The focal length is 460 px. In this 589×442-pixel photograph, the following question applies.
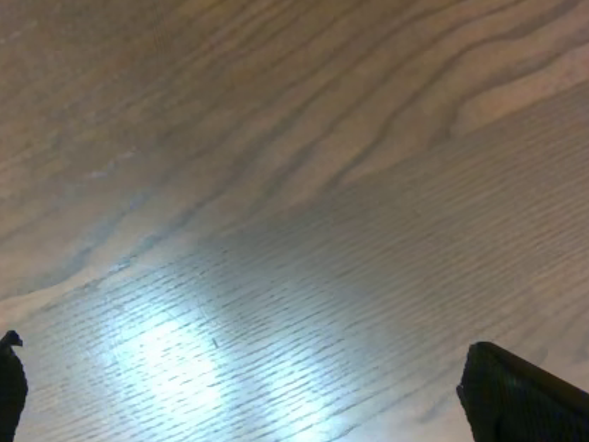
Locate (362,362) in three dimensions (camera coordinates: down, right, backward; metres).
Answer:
(0.091, 0.043, -0.306)

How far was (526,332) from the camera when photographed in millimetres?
318

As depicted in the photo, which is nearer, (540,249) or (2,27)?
(2,27)

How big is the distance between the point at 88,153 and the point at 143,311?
0.328ft

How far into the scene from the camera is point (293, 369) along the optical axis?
29.9 centimetres

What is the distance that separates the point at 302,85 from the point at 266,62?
0.076ft

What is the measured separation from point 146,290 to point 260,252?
0.238ft

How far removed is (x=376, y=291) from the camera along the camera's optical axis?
0.293m

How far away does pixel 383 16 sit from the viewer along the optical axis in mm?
247

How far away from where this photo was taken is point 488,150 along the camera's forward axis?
0.278 meters

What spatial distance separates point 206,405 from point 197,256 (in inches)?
4.13

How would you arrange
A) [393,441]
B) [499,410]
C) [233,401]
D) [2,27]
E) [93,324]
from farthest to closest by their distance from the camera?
[393,441] > [233,401] > [93,324] > [2,27] > [499,410]

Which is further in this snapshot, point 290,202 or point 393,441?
point 393,441

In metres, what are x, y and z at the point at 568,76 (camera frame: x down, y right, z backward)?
(-0.081, 0.152, -0.273)

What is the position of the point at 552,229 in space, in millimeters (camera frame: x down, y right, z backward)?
(5, 156, -299)

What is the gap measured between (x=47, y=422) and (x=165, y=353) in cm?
9.4

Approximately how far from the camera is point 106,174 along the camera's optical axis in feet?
0.805

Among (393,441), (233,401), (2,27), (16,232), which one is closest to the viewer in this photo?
(2,27)

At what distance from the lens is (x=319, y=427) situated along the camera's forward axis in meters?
0.315

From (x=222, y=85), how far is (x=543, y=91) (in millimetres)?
180

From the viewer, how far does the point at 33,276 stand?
0.254m

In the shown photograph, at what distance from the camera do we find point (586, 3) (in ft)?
0.861
